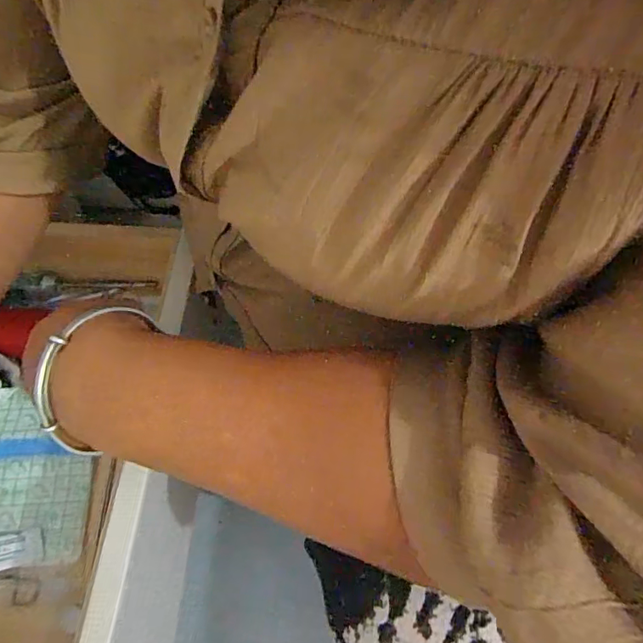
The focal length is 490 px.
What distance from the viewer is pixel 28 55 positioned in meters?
0.23

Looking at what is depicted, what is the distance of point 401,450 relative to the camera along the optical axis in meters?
0.16

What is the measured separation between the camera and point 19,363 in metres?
0.43

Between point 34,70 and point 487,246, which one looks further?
point 34,70

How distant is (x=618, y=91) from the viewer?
8.2cm

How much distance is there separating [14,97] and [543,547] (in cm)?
29.5

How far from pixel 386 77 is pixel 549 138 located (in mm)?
36

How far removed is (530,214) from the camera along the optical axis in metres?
0.10

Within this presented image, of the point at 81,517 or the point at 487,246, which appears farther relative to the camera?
the point at 81,517

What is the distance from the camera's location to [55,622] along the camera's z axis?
36.1cm

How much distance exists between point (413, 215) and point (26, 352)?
44.0cm

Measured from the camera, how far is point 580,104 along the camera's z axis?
0.285 ft

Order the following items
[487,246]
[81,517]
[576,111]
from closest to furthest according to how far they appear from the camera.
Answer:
[576,111] < [487,246] < [81,517]

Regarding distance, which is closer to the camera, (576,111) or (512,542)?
(576,111)

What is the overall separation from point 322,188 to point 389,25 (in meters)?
0.04

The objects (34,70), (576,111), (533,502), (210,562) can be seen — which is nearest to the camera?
(576,111)

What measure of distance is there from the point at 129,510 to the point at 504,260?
0.861 ft

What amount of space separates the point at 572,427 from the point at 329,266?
0.08 meters

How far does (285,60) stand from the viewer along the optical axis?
12.2cm

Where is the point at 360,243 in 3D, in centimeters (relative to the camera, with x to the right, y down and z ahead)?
(1.0, -2.1, 13.2)

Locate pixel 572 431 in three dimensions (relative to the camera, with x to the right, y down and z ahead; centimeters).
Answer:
(6.3, 2.7, 12.9)

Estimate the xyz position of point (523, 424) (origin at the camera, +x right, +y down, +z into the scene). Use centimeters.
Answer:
(5.6, 2.8, 14.2)

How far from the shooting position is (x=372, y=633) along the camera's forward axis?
0.20 m
